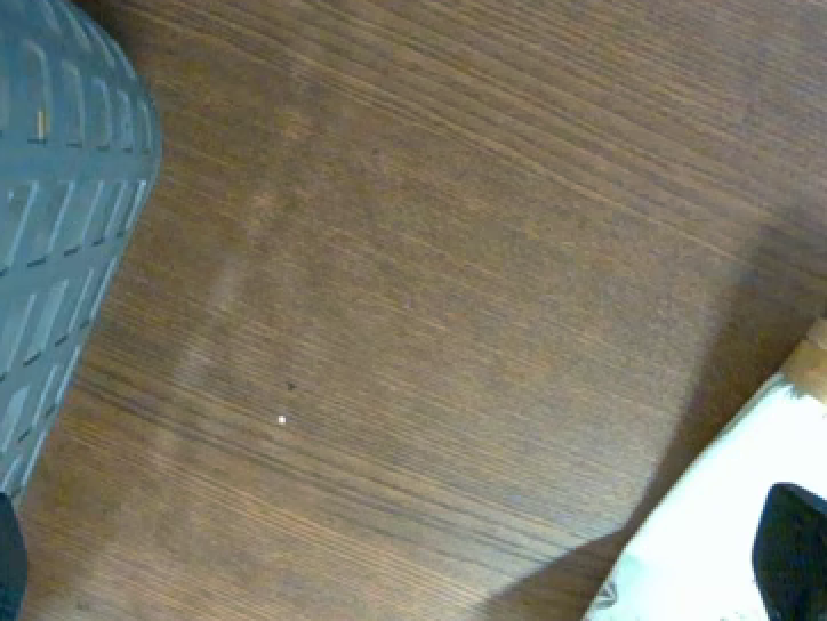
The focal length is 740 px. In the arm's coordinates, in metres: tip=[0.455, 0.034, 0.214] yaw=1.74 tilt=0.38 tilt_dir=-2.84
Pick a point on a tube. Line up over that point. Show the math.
Tube: at (821, 428)
Spot straight below the gripper: (422, 307)
Error right in the picture: about 0.147 m
Error up in the picture: about -0.036 m
Picture right, in the arm's axes = (cos(yaw), sin(yaw)) = (cos(1.74), sin(1.74)) = (-0.168, 0.986)
Picture up, in the arm's axes = (-sin(yaw), cos(yaw)) = (-0.986, -0.168)
Move = error right * picture right + error up * picture up = 0.147 * (-0.168, 0.986) + (-0.036) * (-0.986, -0.168) = (0.011, 0.151) m
Goal = tip + move = (0.455, 0.034) + (0.011, 0.151) = (0.466, 0.185) m
Distance to move = sqrt(0.011^2 + 0.151^2) = 0.151 m
Lined up before moving (within 0.02 m)? 0.151 >= 0.02, so no
